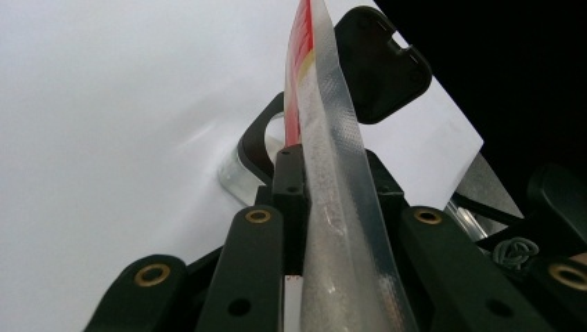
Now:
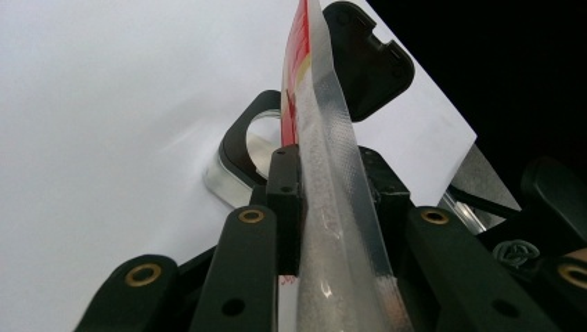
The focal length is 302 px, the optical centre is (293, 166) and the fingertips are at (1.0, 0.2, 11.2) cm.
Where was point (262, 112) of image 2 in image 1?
[280, 112]
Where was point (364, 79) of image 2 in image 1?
[380, 81]
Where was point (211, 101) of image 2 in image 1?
[226, 101]
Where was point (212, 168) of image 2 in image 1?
[229, 165]
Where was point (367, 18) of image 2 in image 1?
[388, 23]
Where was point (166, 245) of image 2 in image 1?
[181, 241]
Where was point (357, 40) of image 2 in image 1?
[377, 44]
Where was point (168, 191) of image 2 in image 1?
[183, 188]
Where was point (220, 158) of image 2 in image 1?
[239, 156]
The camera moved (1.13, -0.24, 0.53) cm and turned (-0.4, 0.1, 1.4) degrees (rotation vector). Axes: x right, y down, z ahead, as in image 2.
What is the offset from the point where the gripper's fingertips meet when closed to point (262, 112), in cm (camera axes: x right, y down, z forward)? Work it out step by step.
Match in image 1: (280, 112)
Lens distortion: small
Without the rotation = (280, 112) rotated by (0.4, -0.1, -1.4) degrees = (278, 110)
Shift in x = 278 - 262 = 16 px
Pixels from centre = 278 - 293 = -15 px
Depth = (focal length * move right - pixels from centre * move ahead) / shift = (302 * 1.13 - (-15) * 0.53) / 16 = (341.26 - (-7.95)) / 16 = 349.21 / 16 = 21.8 cm
Right of the camera = (x - centre x) * depth / focal length = (262 - 293) * 21.8 / 302 = -2.2 cm
Down from the camera = (y - centre y) * depth / focal length = (112 - 166) * 21.8 / 302 = -3.9 cm
Offset = (right, down, depth) - fingertips = (-2.2, -3.9, 21.8) - (1.0, 0.2, 11.2) = (-3.2, -4.1, 10.6) cm
Is that point where the fingertips would close? no
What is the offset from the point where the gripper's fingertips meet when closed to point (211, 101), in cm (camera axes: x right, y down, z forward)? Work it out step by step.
Match in image 1: (226, 101)
Lens distortion: small
Without the rotation = (226, 101) rotated by (0.4, -0.1, -1.4) degrees = (224, 100)
Shift in x = 224 - 211 = 13 px
Pixels from centre = 224 - 293 = -69 px
Depth = (focal length * move right - pixels from centre * move ahead) / shift = (302 * 1.13 - (-69) * 0.53) / 13 = (341.26 - (-36.57)) / 13 = 377.83 / 13 = 29.1 cm
Right of the camera = (x - centre x) * depth / focal length = (211 - 293) * 29.1 / 302 = -7.9 cm
Down from the camera = (y - centre y) * depth / focal length = (101 - 166) * 29.1 / 302 = -6.3 cm
Offset = (right, down, depth) - fingertips = (-7.9, -6.3, 29.1) - (1.0, 0.2, 11.2) = (-8.9, -6.5, 17.9) cm
Is that point where the fingertips would close? no
